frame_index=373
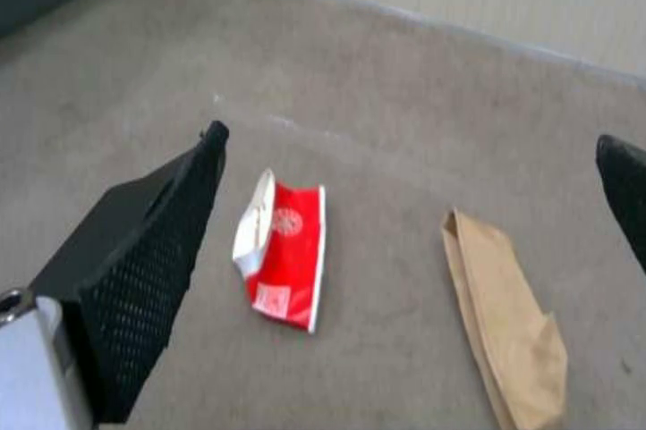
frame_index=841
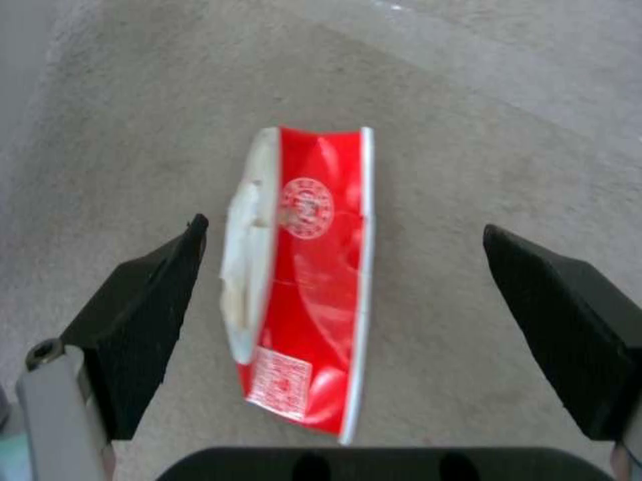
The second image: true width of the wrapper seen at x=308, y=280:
0.098 metres.
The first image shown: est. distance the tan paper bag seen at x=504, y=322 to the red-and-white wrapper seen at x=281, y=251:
0.251 metres.
